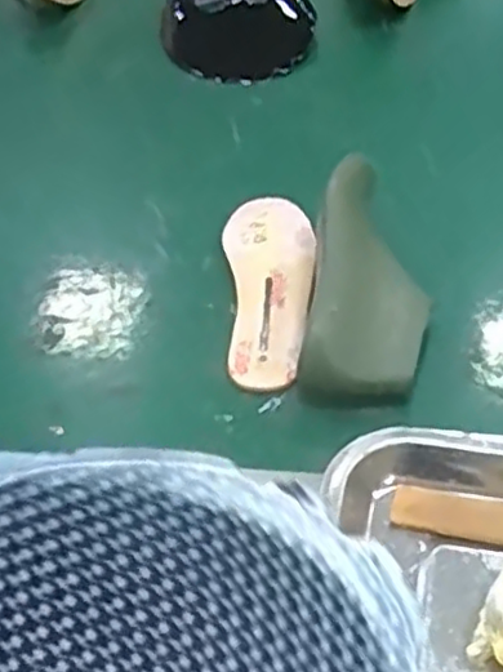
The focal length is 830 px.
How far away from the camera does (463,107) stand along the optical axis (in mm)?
723

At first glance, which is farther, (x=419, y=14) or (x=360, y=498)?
(x=419, y=14)

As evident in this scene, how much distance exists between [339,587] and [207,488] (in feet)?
0.13

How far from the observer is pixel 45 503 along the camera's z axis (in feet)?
0.64

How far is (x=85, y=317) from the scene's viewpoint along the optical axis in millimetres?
600

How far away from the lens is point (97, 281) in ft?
1.99

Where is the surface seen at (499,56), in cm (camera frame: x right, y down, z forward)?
(23.4, -26.1, 78.1)

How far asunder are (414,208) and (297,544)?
0.47 m

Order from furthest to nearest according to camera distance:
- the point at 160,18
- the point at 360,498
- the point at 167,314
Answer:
the point at 160,18 > the point at 167,314 > the point at 360,498

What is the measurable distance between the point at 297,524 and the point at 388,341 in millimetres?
310

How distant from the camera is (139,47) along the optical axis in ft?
2.70

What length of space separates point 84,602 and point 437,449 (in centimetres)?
24.4

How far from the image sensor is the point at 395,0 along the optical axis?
2.665 feet

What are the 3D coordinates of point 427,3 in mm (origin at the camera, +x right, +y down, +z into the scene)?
(182, -339, 866)

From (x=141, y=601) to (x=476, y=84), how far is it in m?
0.67

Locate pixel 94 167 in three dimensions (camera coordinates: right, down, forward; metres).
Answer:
(-0.127, -0.138, 0.722)

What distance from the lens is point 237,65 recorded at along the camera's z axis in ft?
2.54

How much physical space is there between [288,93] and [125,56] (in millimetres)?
172

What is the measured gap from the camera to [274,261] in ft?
1.92

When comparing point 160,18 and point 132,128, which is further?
point 160,18

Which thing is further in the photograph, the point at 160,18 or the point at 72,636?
the point at 160,18

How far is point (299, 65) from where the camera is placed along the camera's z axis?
77.7 cm

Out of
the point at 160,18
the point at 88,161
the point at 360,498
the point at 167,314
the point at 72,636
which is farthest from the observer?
the point at 160,18
